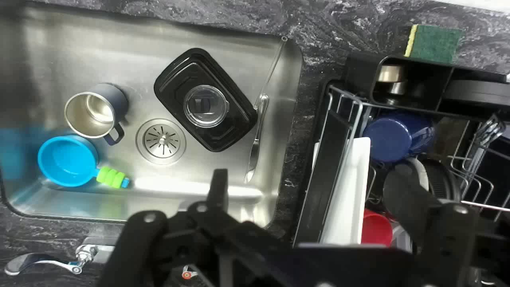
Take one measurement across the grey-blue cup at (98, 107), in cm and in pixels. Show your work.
Physical span ≈ 11.6 cm
Opposite edges: (89, 137), (106, 83)
Span in pixels = sqrt((106 - 89)^2 + (137 - 83)^2) = 57 px
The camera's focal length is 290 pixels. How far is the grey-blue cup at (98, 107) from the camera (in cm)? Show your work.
Distance from the camera = focal length * physical span / span in pixels = 290 * 11.6 / 57 = 59.0 cm
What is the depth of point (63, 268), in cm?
61.4
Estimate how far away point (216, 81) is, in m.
0.604
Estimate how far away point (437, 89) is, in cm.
38.4
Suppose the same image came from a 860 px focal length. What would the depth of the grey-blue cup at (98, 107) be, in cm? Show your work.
Distance from the camera = focal length * physical span / span in pixels = 860 * 11.6 / 57 = 175.0 cm
